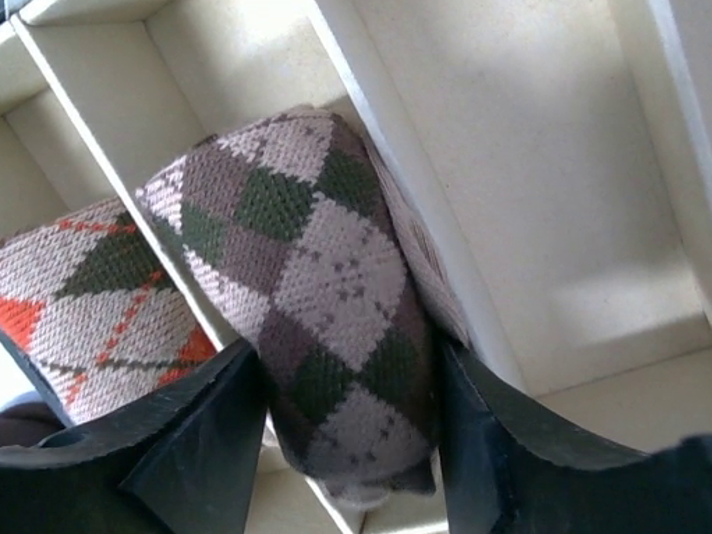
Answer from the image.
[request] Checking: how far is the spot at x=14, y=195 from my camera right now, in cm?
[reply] 16.8 centimetres
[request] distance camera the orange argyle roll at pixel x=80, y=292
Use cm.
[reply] 13.1 centimetres
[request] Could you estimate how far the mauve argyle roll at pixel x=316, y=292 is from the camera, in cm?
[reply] 11.7 centimetres
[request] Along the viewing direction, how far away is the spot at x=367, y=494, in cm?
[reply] 13.3 centimetres
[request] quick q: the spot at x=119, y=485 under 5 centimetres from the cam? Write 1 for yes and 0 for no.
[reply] 0
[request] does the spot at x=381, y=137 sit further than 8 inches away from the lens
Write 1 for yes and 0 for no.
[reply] 0
